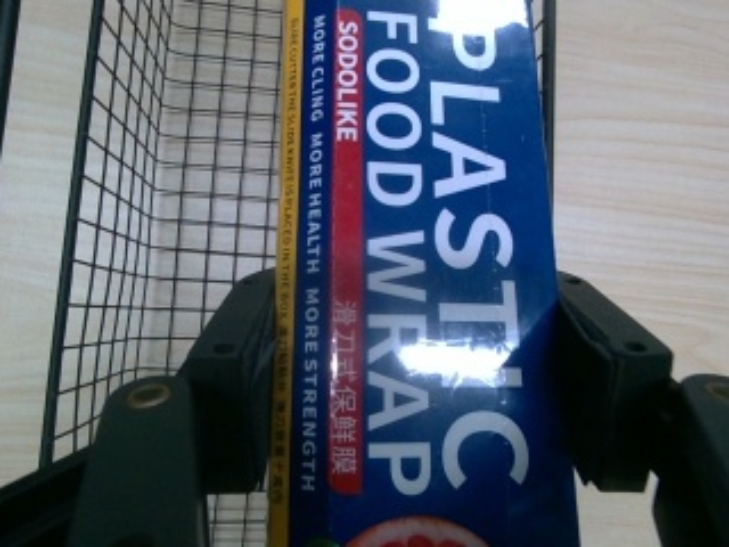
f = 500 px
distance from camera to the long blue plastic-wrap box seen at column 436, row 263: 0.09 m
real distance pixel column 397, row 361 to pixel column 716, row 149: 0.27 m
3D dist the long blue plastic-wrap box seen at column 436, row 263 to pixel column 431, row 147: 0.02 m
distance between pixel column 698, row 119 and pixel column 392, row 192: 0.25 m
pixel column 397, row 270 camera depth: 0.08 m
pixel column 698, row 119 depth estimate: 0.26 m
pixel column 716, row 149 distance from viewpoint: 0.26 m
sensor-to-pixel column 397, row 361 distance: 0.08 m
